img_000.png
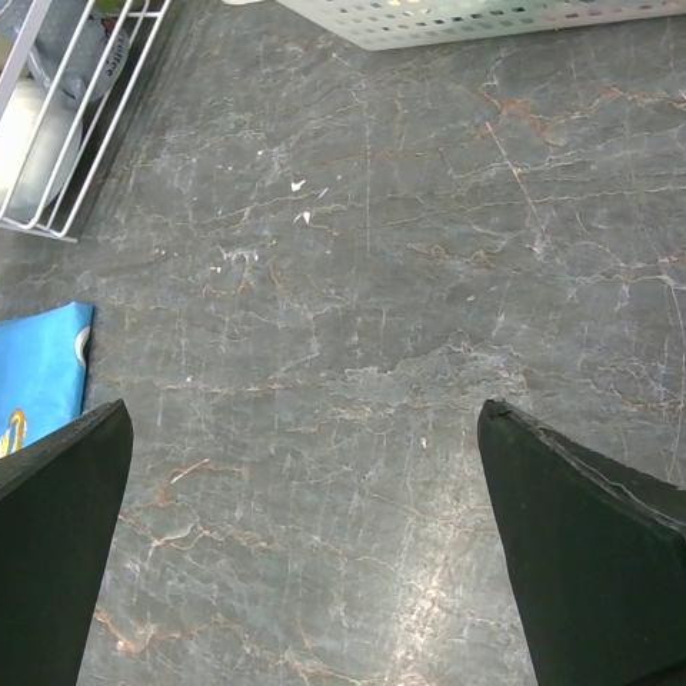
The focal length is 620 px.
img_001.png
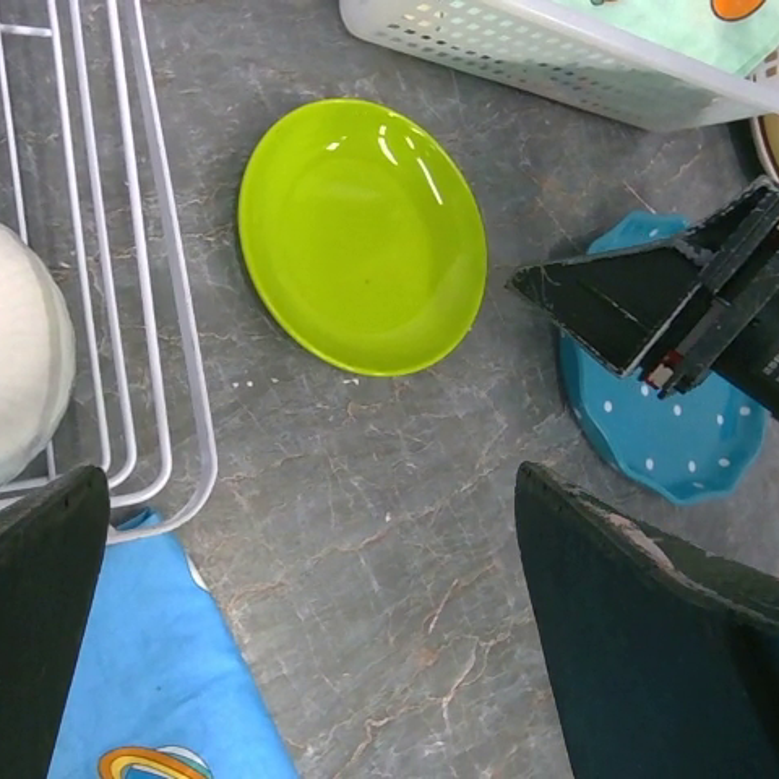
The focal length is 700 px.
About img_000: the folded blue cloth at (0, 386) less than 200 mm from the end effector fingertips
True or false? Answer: false
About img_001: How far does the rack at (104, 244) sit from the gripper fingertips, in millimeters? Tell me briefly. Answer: 217 mm from the fingertips.
